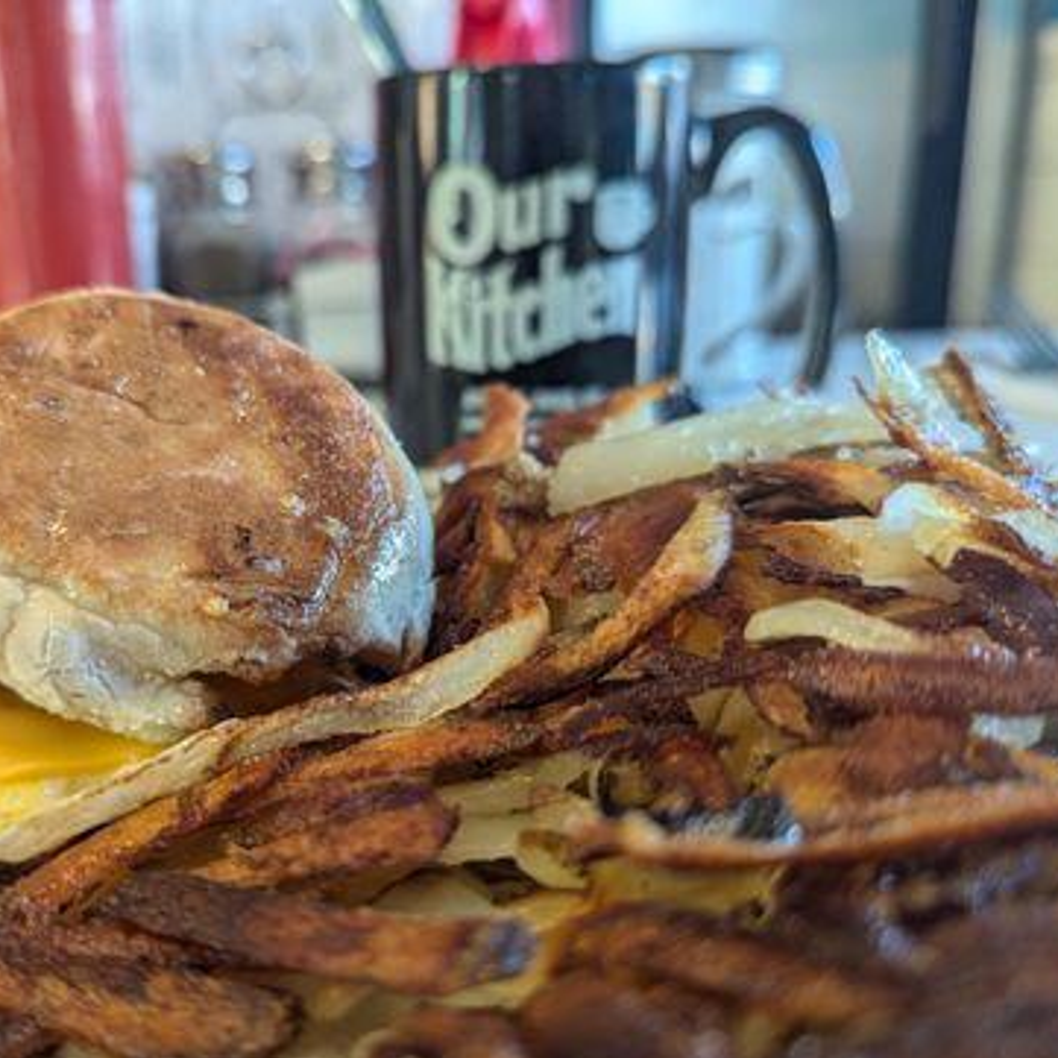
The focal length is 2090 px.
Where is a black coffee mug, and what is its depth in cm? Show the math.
Pixel: (555, 230)
Edges: (385, 294), (807, 136)
Apparent size = sqrt((807 - 385)**2 + (294 - 136)**2) = 451 px
Physical size ~ 10.6 cm
Depth = focal length * physical size / apparent size = 2090 * 10.6 / 451 = 49.1 cm
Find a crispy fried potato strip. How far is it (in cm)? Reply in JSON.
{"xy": [915, 819], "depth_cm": 26.6}
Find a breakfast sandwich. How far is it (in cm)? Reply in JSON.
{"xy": [51, 590], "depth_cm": 32.1}
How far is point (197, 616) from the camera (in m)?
0.321
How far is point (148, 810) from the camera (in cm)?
31.0
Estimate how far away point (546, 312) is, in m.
0.492
